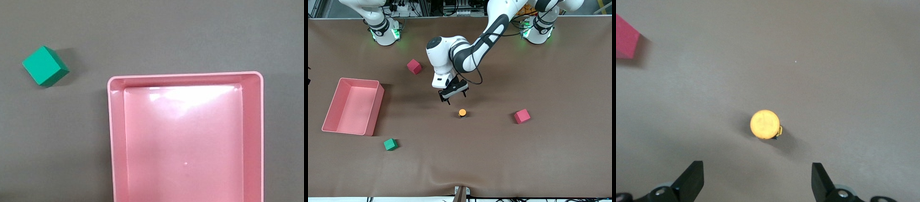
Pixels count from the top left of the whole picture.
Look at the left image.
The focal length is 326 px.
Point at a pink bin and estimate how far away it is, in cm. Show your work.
Location: (254, 166)
Opposite edges: (113, 175), (263, 169)
Span in pixels = √((263 - 113)² + (175 - 169)²) = 150 px
True span ≈ 24.6 cm
Depth = focal length · true span / span in pixels = 326 · 24.6 / 150 = 53.5 cm
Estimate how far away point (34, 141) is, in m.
0.613
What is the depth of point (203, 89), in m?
0.596
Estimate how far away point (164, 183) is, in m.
0.618
